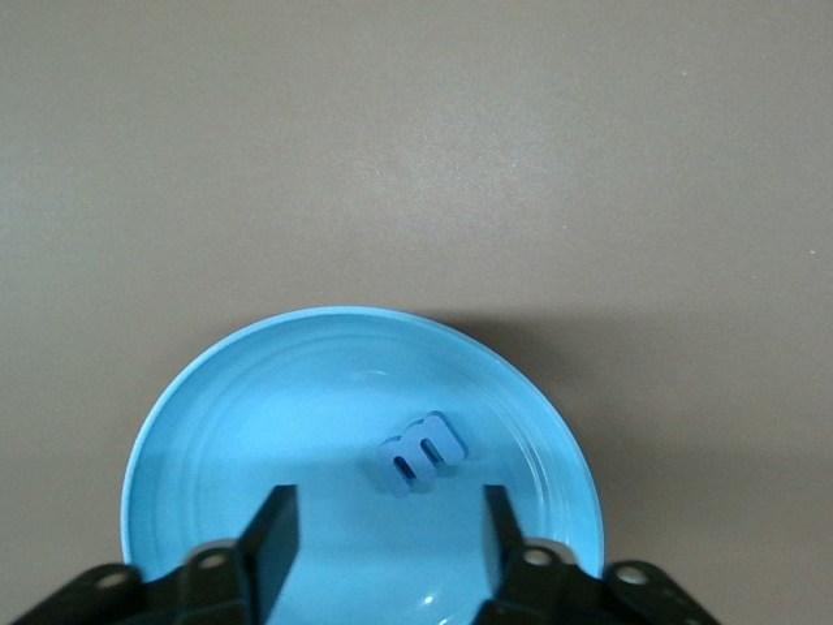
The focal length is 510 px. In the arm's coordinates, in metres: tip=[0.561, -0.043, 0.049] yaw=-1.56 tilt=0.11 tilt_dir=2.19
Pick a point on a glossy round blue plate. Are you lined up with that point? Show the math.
Glossy round blue plate: at (234, 417)
Where the gripper would land: (406, 448)
Error right in the picture ~ -0.073 m
Error up in the picture ~ 0.014 m
Picture right, in the arm's axes = (cos(yaw), sin(yaw)) = (cos(-1.56), sin(-1.56)) = (0.011, -1.000)
Picture up, in the arm's axes = (-sin(yaw), cos(yaw)) = (1.000, 0.011)
Move = error right * picture right + error up * picture up = -0.073 * (0.011, -1.000) + 0.014 * (1.000, 0.011) = (0.013, 0.073) m
Goal = tip + move = (0.561, -0.043) + (0.013, 0.073) = (0.574, 0.030) m
Distance to move = sqrt(0.013**2 + 0.073**2) = 0.074 m
Lined up (within 0.02 m)? 0.074 >= 0.02, so no
